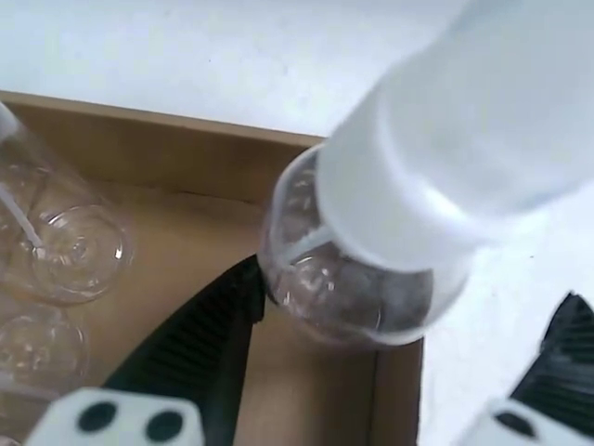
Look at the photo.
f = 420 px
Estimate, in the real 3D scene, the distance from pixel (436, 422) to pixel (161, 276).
10.9cm.
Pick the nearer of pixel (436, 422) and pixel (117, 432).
Pixel (117, 432).
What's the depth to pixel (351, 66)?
19.2cm.
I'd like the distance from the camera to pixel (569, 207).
16.7cm.
